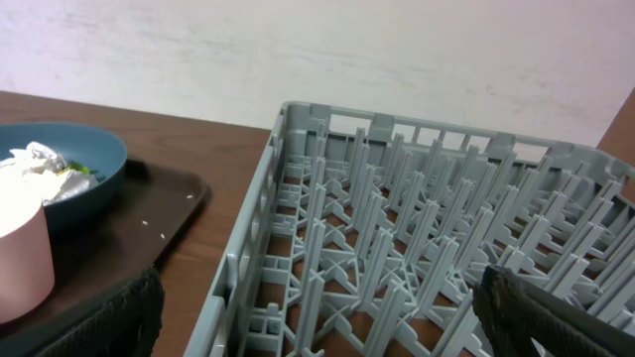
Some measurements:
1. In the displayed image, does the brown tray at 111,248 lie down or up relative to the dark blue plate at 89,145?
down
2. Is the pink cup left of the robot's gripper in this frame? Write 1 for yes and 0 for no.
1
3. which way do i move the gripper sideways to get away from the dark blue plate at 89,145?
right
